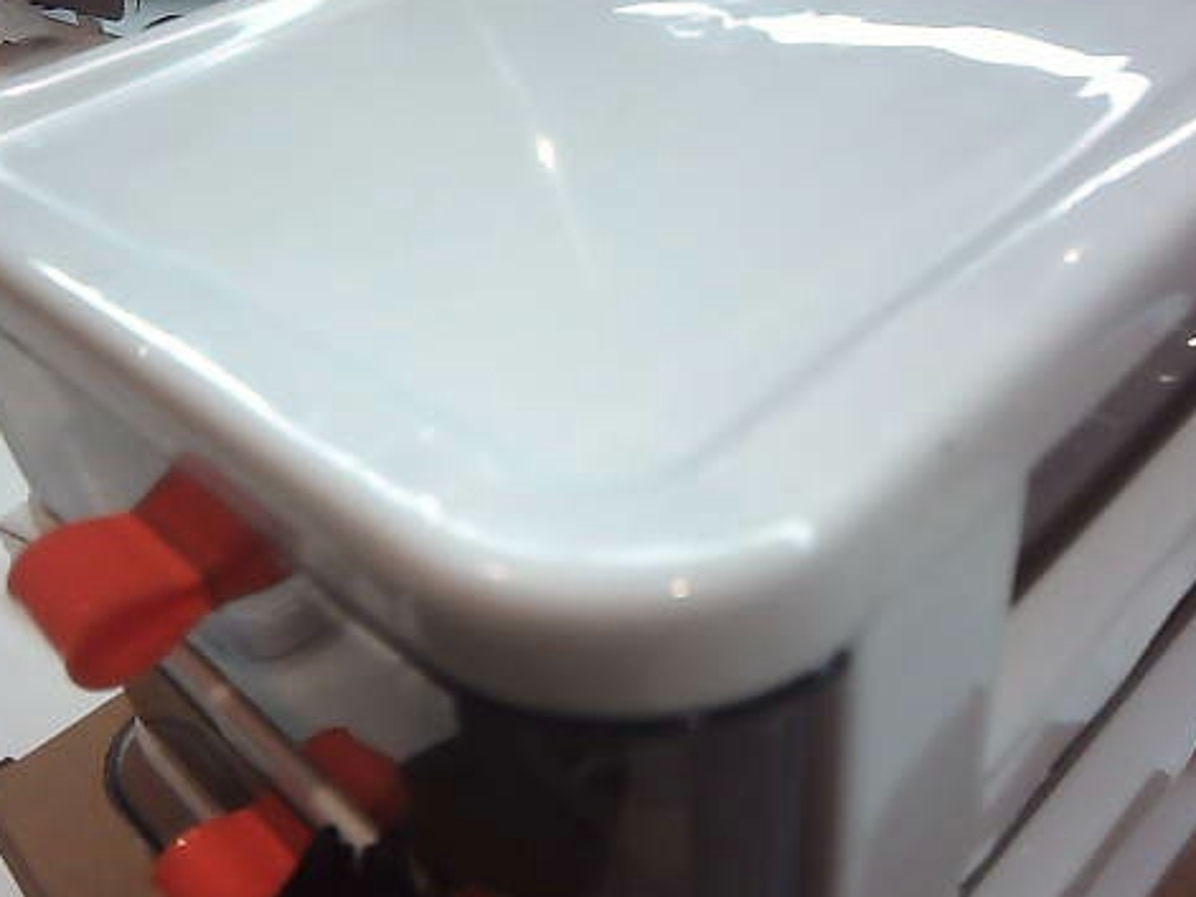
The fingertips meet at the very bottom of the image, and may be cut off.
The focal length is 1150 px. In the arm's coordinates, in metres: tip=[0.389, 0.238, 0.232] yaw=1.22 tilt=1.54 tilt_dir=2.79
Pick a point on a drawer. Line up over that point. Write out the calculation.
Drawer: pixel (608, 308)
Going straight down, the gripper lands at: (361, 877)
Offset right in the picture: about 0.024 m
Offset up in the picture: about 0.018 m
Picture right, in the arm's axes = (cos(yaw), sin(yaw)) = (cos(1.22), sin(1.22)) = (0.344, 0.939)
Picture up, in the arm's axes = (-sin(yaw), cos(yaw)) = (-0.939, 0.344)
Move = offset right * picture right + offset up * picture up = 0.024 * (0.344, 0.939) + 0.018 * (-0.939, 0.344) = (-0.009, 0.029) m
New position = tip + move = (0.389, 0.238) + (-0.009, 0.029) = (0.380, 0.267) m
Distance to move = sqrt((-0.009)^2 + 0.029^2) = 0.030 m
Lined up already (within 0.02 m)? 0.030 >= 0.02, so no
